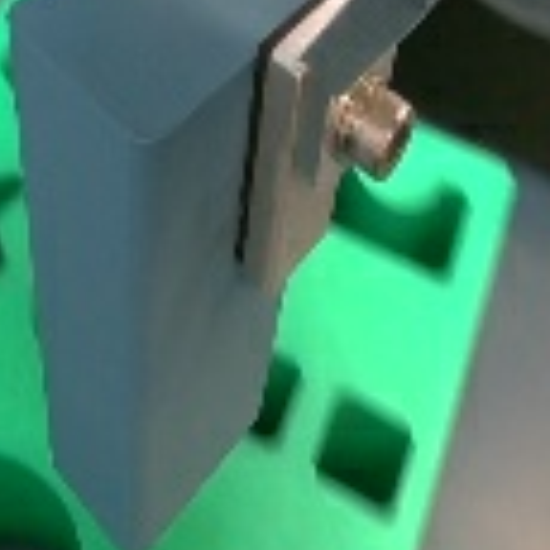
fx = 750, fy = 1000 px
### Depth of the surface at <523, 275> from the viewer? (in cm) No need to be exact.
~36 cm

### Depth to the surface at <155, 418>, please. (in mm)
~146 mm

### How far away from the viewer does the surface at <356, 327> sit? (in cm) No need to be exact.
~27 cm

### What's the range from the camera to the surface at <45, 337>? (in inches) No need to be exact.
~6 in

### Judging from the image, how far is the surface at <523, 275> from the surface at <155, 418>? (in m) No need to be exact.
~0.25 m

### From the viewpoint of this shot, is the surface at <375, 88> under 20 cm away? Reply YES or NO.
YES

